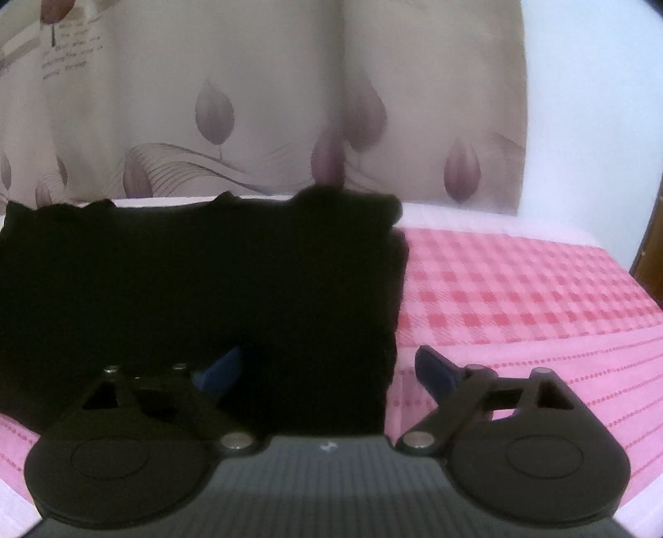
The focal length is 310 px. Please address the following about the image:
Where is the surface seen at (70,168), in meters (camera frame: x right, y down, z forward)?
(-0.396, -0.164, 0.343)

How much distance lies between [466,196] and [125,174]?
469 mm

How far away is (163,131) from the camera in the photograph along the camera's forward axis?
332 mm

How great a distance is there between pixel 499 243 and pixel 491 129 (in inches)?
5.88

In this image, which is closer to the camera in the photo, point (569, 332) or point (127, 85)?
point (569, 332)

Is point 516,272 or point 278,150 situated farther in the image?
point 278,150

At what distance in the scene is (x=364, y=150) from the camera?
1.047 ft

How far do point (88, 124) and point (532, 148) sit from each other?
2.041 feet

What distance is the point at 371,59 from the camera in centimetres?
26.2

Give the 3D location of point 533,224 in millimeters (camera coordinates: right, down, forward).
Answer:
(293, -66, 346)

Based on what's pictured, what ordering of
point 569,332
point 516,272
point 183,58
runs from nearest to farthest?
1. point 569,332
2. point 516,272
3. point 183,58

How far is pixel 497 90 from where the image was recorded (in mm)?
276

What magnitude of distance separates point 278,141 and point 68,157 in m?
0.344

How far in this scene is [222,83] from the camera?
0.302 m

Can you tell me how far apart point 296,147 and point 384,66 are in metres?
0.143

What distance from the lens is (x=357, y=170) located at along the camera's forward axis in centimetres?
33.7

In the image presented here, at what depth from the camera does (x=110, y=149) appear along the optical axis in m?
0.336

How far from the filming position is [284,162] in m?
0.354

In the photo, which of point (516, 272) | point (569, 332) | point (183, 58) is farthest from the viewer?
point (183, 58)

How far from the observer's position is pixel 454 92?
286mm

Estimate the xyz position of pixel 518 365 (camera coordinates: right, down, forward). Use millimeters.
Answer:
(115, 54, 146)

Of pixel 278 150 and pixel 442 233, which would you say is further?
pixel 278 150

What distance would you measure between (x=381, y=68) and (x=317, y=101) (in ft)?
0.276
